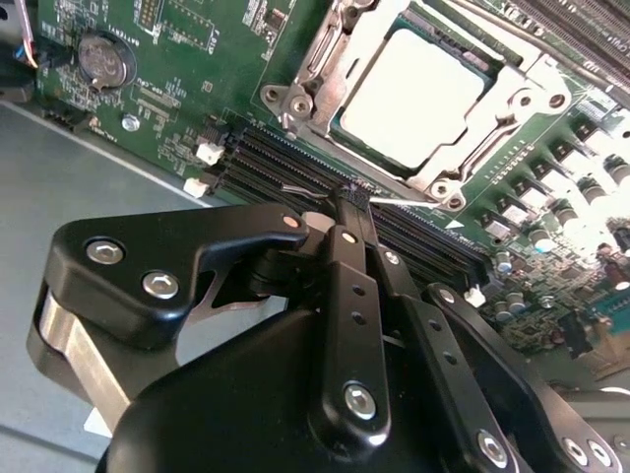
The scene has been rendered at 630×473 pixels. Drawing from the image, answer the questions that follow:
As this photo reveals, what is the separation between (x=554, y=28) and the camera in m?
0.128

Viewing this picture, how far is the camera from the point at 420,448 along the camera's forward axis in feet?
0.223

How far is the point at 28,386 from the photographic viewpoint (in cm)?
11.1

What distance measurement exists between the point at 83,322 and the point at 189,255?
0.076ft

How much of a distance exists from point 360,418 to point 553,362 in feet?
0.697

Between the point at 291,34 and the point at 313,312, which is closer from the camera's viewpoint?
the point at 313,312

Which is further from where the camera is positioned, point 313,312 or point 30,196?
point 30,196

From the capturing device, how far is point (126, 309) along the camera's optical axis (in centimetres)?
6.7

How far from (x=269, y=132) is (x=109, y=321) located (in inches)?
4.70

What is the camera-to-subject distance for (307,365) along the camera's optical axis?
7.5cm

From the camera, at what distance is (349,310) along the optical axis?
0.274 feet

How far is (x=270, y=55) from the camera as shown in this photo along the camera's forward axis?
15.0cm

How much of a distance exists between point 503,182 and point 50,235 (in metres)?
0.184

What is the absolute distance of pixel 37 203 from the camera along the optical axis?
0.151 m

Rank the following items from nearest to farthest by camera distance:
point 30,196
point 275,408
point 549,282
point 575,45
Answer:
point 275,408, point 575,45, point 30,196, point 549,282

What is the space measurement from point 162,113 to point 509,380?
16.6 centimetres

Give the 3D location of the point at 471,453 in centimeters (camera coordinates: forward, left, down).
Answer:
(6.2, -2.5, 3.5)

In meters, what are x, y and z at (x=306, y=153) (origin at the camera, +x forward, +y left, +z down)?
(0.174, 0.003, -0.036)

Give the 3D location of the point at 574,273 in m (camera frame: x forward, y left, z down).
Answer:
(0.193, -0.130, 0.020)

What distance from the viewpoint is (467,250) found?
7.47 inches

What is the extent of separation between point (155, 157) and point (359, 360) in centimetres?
15.8

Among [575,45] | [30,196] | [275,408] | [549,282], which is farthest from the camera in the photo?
[549,282]

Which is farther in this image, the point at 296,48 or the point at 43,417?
the point at 296,48
